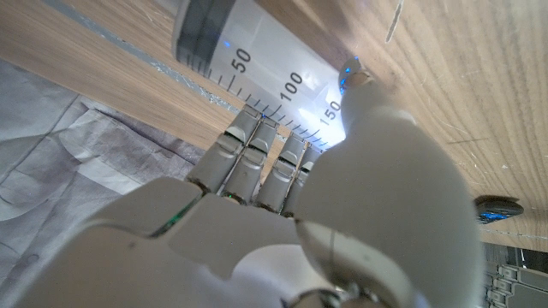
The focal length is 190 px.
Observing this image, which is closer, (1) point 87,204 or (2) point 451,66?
(2) point 451,66

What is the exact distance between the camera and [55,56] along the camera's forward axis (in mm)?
256

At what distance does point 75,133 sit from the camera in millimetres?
354

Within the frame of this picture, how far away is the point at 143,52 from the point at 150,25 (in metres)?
0.05

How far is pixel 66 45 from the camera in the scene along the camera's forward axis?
22.6 centimetres

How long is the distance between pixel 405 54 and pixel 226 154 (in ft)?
0.44

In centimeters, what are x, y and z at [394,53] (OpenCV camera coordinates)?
(8.1, -6.8, 13.2)

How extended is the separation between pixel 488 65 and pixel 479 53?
13mm

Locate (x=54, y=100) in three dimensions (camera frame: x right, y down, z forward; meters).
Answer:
(-0.398, -0.099, 0.342)

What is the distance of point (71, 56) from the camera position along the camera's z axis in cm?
24.6

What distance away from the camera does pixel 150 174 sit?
16.32 inches

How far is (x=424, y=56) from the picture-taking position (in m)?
0.13

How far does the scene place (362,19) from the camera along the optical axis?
0.386ft

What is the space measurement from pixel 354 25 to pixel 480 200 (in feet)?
1.26

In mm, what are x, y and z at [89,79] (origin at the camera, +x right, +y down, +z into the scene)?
(-287, -114, 292)

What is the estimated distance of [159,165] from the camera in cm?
42.8

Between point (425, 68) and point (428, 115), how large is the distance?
5.8cm

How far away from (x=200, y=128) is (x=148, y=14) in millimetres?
211

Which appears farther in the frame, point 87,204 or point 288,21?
point 87,204

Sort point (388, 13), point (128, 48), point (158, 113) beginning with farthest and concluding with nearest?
point (158, 113) > point (128, 48) > point (388, 13)

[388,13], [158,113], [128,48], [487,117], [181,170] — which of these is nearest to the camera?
[388,13]

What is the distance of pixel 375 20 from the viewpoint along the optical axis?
116mm

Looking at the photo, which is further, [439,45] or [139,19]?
[139,19]
